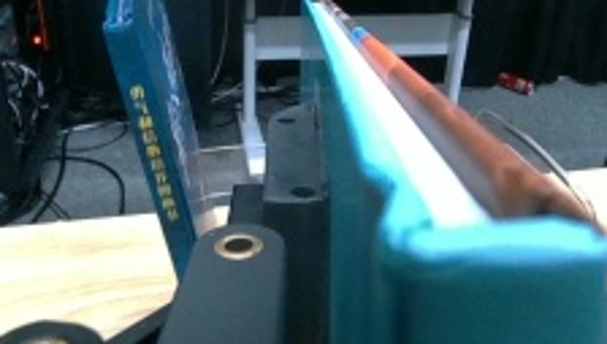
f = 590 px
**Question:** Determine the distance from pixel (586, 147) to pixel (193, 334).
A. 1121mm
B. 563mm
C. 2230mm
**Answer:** C. 2230mm

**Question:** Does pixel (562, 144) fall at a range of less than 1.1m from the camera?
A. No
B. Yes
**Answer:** A. No

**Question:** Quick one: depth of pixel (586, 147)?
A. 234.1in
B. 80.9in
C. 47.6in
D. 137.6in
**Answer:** B. 80.9in

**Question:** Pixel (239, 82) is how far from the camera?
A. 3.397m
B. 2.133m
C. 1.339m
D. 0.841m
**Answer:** B. 2.133m

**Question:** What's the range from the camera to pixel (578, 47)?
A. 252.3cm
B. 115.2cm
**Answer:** A. 252.3cm

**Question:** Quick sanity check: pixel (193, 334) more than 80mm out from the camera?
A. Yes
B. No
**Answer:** B. No

